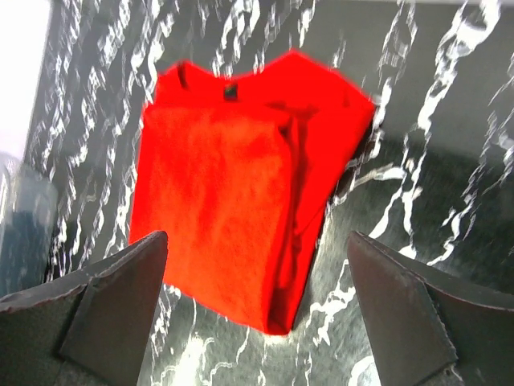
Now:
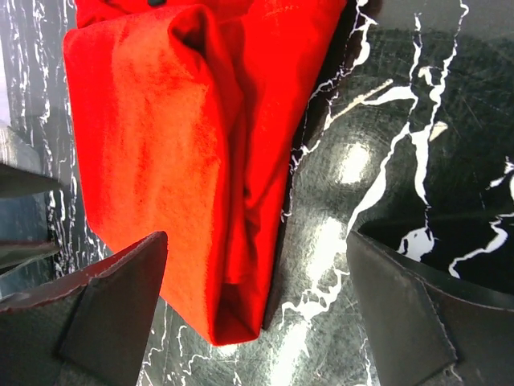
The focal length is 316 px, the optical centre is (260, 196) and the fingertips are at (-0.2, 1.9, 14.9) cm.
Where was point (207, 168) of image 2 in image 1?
[274, 207]
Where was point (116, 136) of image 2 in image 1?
[182, 182]
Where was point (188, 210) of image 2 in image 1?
[251, 235]
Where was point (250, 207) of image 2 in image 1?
[297, 235]
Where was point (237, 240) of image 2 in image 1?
[287, 257]
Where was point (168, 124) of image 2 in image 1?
[244, 177]
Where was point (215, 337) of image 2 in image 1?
[265, 328]
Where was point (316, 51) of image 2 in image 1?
[351, 146]
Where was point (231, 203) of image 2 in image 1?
[287, 231]
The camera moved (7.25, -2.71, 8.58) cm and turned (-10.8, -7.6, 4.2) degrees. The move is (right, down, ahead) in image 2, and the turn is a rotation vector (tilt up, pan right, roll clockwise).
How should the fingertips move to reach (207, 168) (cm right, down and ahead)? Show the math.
Match in image 1: (274, 207)
Lens distortion: small
With the camera's turn undone = (274, 207) rotated by (10.8, 7.6, -4.2) degrees = (316, 144)
Shift in x = 316 - 207 = 109 px
Pixels from centre = 316 - 260 = 56 px
Depth = (focal length × move right - pixels from centre × move ahead) / shift = (316 × 7.25 - 56 × 8.58) / 109 = (2291 - 480.48) / 109 = 1810.52 / 109 = 16.6 cm
Right of the camera = (x - centre x) × depth / focal length = (207 - 260) × 16.6 / 316 = -2.8 cm
Down from the camera = (y - centre y) × depth / focal length = (168 - 196) × 16.6 / 316 = -1.5 cm
Offset = (right, down, depth) - fingertips = (-2.8, -1.5, 16.6) - (-0.2, 1.9, 14.9) = (-2.6, -3.4, 1.7) cm
Would the fingertips close on that exact spot? no
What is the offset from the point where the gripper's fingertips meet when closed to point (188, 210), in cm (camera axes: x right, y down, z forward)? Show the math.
Match in image 1: (251, 235)
Lens distortion: small
With the camera's turn undone = (251, 235) rotated by (10.8, 7.6, -4.2) degrees = (294, 174)
Shift in x = 294 - 188 = 106 px
Pixels from centre = 294 - 260 = 34 px
Depth = (focal length × move right - pixels from centre × move ahead) / shift = (316 × 7.25 - 34 × 8.58) / 106 = (2291 - 291.72) / 106 = 1999.28 / 106 = 18.9 cm
Right of the camera = (x - centre x) × depth / focal length = (188 - 260) × 18.9 / 316 = -4.3 cm
Down from the camera = (y - centre y) × depth / focal length = (210 - 196) × 18.9 / 316 = 0.8 cm
Offset = (right, down, depth) - fingertips = (-4.3, 0.8, 18.9) - (-0.2, 1.9, 14.9) = (-4.1, -1.1, 4.0) cm
Would the fingertips close on that exact spot? no
